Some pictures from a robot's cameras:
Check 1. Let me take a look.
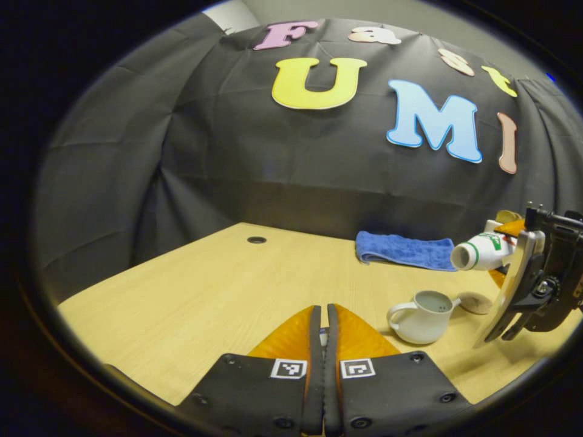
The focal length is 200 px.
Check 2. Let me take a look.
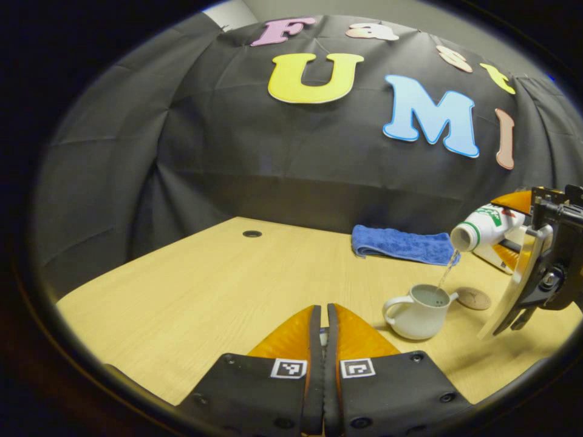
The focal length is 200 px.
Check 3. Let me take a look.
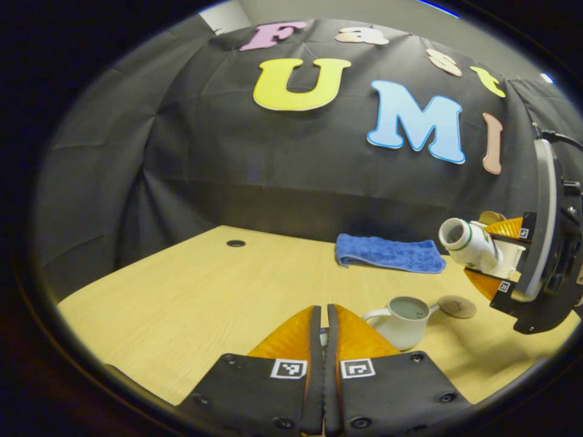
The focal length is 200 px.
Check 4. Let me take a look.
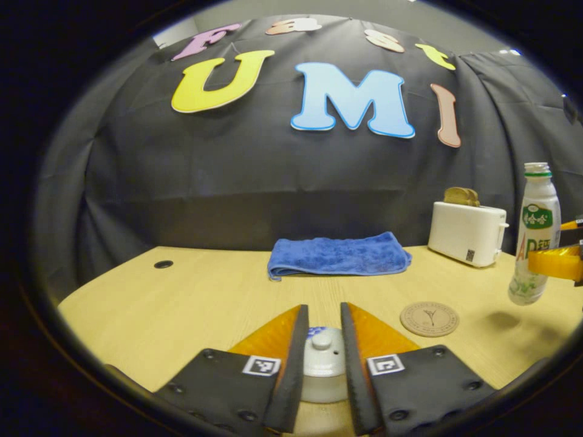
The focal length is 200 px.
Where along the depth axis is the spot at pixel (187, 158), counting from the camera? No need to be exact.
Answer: 501 mm
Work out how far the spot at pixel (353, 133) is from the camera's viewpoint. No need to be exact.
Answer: 500 mm
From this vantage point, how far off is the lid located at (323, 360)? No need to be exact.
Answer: 66 mm
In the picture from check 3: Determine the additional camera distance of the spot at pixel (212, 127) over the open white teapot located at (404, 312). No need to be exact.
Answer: 391 mm
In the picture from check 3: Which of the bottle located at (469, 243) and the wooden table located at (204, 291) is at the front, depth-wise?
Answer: the bottle
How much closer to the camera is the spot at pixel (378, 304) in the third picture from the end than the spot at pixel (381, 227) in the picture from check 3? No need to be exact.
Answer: 340 mm
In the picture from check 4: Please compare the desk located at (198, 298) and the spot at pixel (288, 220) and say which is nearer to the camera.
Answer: the desk located at (198, 298)
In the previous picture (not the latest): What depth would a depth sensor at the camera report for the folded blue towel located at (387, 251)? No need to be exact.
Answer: 517 mm
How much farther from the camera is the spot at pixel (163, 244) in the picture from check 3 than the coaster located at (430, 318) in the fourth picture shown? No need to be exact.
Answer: 499 mm
